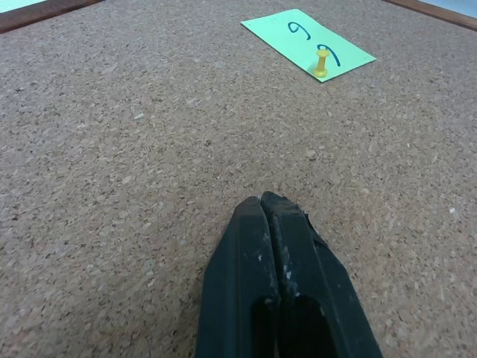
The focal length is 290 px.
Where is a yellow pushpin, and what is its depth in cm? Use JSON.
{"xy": [320, 71], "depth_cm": 15.9}
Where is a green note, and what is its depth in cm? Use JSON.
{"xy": [291, 31], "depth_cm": 19.0}
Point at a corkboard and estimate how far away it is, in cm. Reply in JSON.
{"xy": [19, 18], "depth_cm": 17.2}
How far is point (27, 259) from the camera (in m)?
0.088
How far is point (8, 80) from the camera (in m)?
0.138
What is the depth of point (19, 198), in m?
0.101
